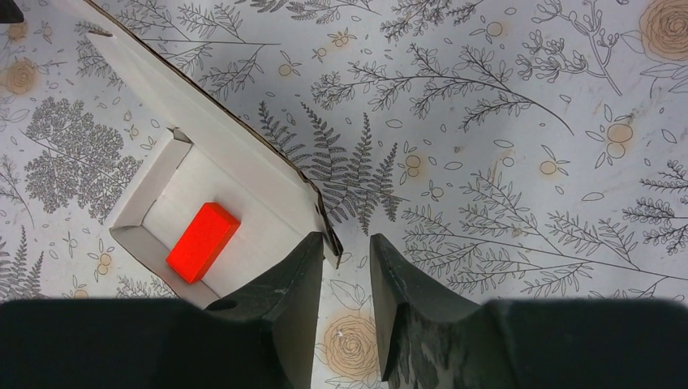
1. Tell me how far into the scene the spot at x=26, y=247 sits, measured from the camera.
27.8 cm
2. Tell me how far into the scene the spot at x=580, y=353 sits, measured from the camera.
3.0 cm
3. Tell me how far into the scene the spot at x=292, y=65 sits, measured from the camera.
23.7 cm
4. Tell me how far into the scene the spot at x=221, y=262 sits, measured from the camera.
24.4 cm
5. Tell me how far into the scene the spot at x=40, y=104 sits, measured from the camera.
27.7 cm
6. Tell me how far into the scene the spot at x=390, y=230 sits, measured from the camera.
22.3 cm
